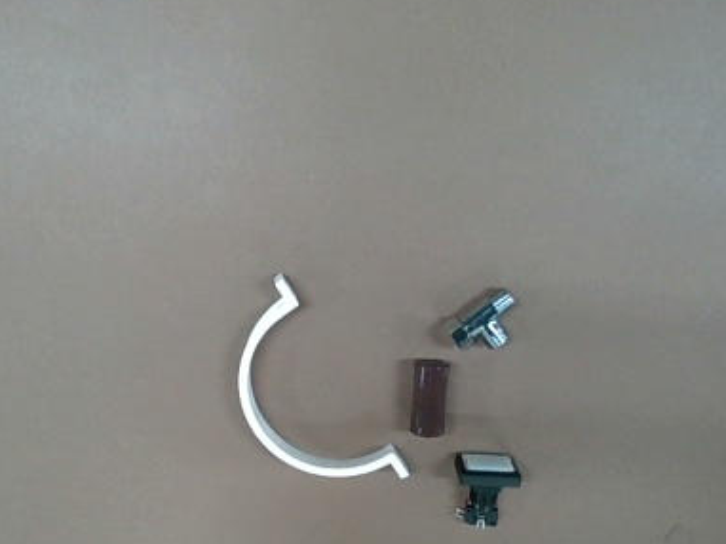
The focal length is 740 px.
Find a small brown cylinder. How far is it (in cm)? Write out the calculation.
Location: (430, 373)
Edges: (425, 436), (432, 361)
Apparent span = √((432 − 425)² + (436 − 361)²) = 75 px
True span ≈ 6.3 cm
Depth = focal length × true span ÷ apparent span = 740 × 6.3 ÷ 75 = 62.2 cm
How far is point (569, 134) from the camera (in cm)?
57.8
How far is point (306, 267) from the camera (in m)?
0.61
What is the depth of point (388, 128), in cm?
58.3
